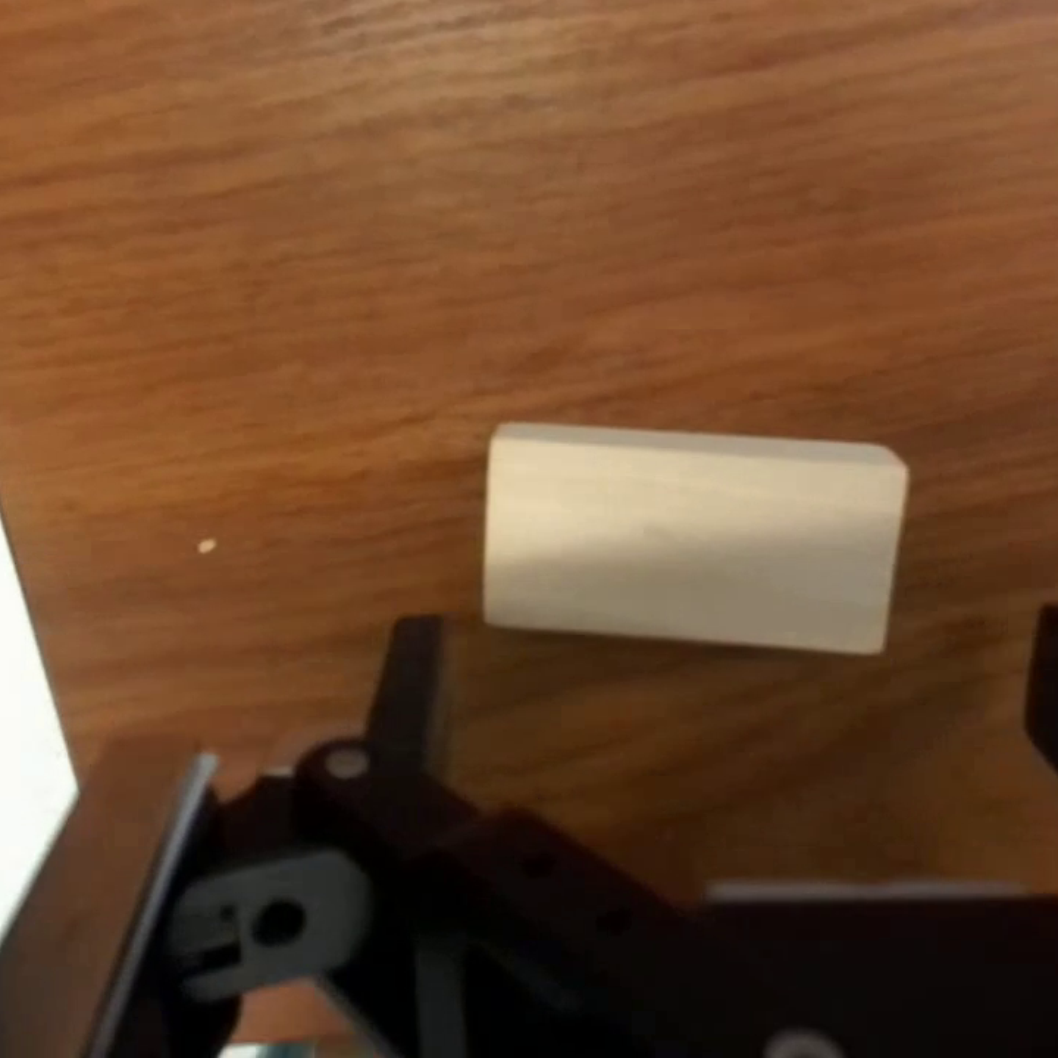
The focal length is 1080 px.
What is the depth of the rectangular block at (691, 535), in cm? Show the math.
Physical span: about 6.0 cm
Edge pixels: (487, 520), (894, 551)
Apparent span = sqrt((894 - 487)^2 + (551 - 520)^2) = 408 px
Depth = focal length * physical span / apparent span = 1080 * 6.0 / 408 = 15.9 cm
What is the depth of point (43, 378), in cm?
17.1
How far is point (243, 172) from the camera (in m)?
0.162
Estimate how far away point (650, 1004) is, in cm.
7.4
